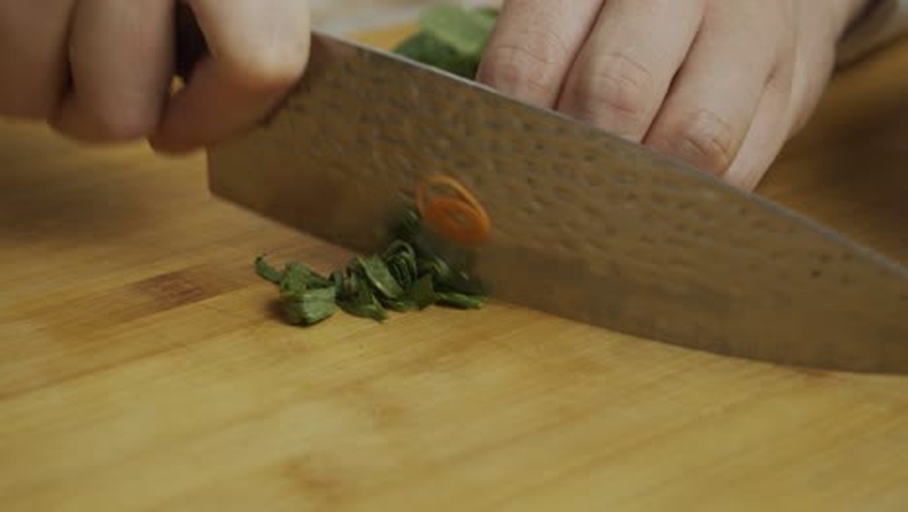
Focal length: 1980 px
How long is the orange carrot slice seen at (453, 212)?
17 mm
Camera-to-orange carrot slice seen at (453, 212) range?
396 mm
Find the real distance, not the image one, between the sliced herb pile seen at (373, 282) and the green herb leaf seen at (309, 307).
15 mm
